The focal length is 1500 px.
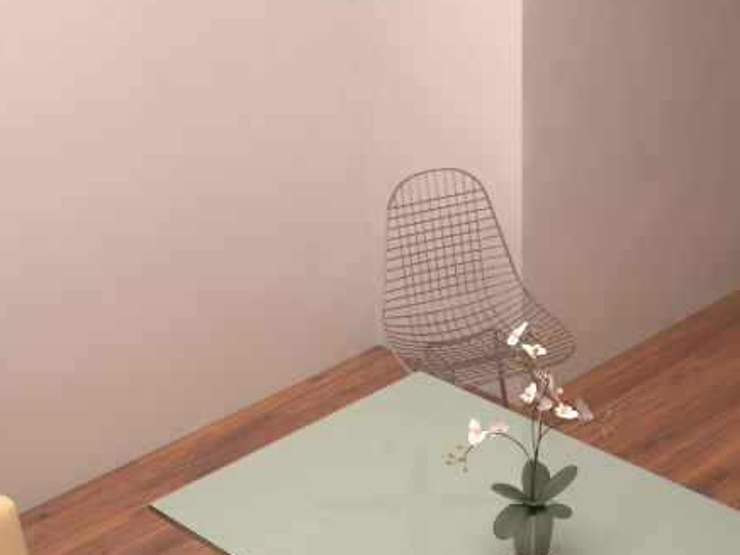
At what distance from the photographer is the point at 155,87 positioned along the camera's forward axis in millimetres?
4634

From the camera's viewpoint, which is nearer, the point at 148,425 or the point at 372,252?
the point at 148,425

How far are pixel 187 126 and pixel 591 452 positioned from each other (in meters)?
1.74

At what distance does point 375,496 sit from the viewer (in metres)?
3.61

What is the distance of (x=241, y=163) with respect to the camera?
494cm

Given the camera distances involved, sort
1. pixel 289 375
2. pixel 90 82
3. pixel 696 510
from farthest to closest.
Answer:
pixel 289 375, pixel 90 82, pixel 696 510

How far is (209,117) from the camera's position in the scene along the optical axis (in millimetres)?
4802

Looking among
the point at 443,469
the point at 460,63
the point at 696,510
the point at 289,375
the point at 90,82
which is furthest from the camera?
the point at 289,375

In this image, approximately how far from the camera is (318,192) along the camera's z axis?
520 centimetres

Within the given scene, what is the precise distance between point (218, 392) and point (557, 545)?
6.54 ft

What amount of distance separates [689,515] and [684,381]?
181cm

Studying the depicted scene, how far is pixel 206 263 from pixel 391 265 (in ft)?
2.52

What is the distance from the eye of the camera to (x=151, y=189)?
472 cm

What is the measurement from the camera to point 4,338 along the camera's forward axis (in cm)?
448

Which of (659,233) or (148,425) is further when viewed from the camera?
(659,233)

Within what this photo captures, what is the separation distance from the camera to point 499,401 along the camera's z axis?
517 cm

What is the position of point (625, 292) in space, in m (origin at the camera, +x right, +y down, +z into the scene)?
(0.91, 0.06, 5.36)

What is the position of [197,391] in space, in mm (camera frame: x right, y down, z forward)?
(-579, 382, 5055)

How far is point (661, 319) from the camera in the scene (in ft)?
18.3

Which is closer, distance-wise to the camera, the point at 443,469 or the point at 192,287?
the point at 443,469

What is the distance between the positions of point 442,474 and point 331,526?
34cm

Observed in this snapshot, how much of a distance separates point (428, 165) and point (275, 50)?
624 mm

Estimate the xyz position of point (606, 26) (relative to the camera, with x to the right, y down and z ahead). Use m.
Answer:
(0.74, -0.77, 4.88)
